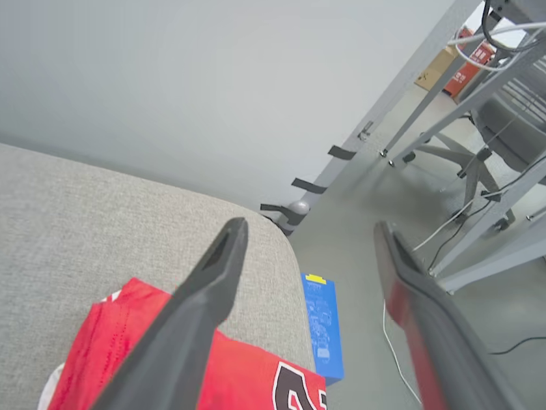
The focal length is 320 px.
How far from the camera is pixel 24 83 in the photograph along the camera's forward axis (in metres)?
0.43

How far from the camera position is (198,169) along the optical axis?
0.56 metres

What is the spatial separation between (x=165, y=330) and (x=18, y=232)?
0.26 meters

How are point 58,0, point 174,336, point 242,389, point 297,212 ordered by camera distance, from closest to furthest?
point 174,336
point 242,389
point 58,0
point 297,212

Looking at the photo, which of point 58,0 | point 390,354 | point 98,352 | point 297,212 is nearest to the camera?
point 98,352

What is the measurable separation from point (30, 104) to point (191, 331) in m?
0.52

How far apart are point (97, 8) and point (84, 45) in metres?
0.05

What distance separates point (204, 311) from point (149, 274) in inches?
9.22

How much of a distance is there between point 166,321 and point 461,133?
7.678ft

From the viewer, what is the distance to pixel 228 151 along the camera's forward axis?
1.743ft

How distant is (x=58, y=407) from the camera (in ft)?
0.64

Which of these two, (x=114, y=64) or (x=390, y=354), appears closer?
(x=114, y=64)

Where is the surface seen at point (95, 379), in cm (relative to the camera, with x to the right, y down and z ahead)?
(-10.7, 10.6, 20.1)

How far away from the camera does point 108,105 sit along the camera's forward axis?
0.46 metres

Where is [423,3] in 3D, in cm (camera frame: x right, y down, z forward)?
(17.8, -23.9, 35.8)

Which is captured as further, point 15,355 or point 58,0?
point 58,0

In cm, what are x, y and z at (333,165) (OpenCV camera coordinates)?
(10.8, -6.9, 56.5)

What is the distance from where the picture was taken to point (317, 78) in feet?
1.42

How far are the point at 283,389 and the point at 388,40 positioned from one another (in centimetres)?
40.8

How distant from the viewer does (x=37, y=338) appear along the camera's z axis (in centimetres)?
22.4

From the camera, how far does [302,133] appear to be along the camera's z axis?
50.5 cm

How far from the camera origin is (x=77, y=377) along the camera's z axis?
202 millimetres

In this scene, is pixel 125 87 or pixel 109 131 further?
pixel 109 131
